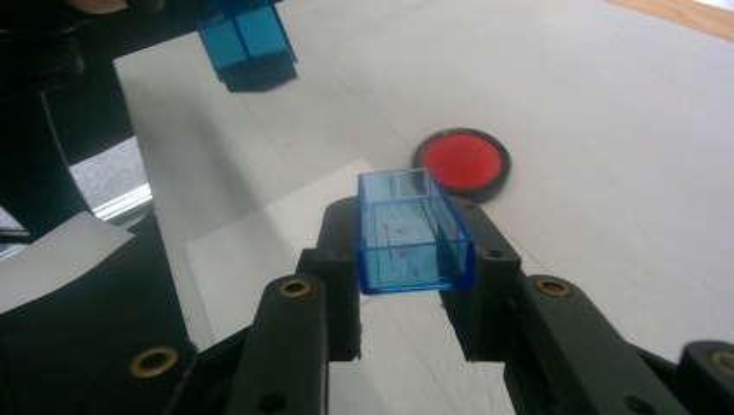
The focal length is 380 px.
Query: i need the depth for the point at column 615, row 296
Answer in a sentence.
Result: The picture puts the point at column 615, row 296 at a depth of 20.5 centimetres.
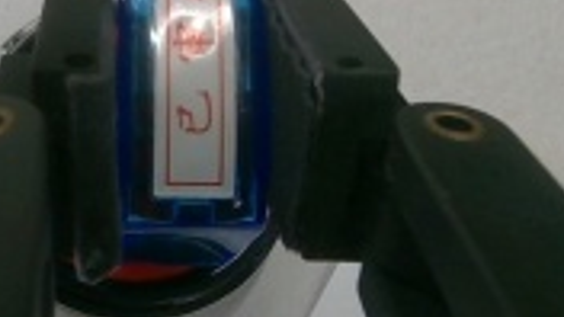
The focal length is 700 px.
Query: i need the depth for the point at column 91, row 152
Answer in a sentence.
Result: The picture puts the point at column 91, row 152 at a depth of 8.0 centimetres.
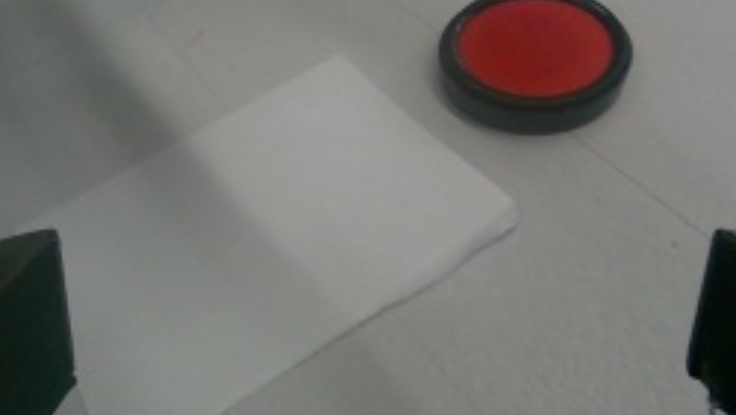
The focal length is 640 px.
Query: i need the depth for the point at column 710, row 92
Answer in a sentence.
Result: The picture puts the point at column 710, row 92 at a depth of 23.8 centimetres.
